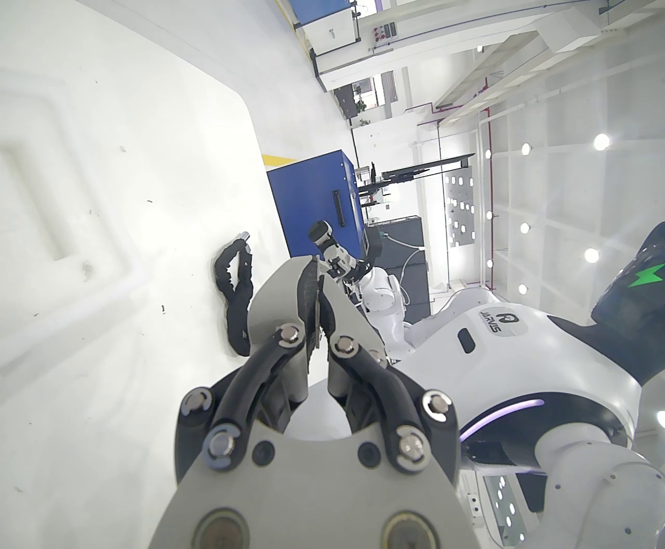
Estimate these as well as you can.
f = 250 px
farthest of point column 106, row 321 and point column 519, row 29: point column 519, row 29
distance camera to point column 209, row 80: 0.515 metres
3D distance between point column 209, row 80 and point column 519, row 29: 6.250 metres
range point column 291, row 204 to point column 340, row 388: 0.955 metres
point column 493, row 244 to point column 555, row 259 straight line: 1.812 metres
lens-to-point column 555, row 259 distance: 4.770 metres
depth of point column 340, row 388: 0.092 metres
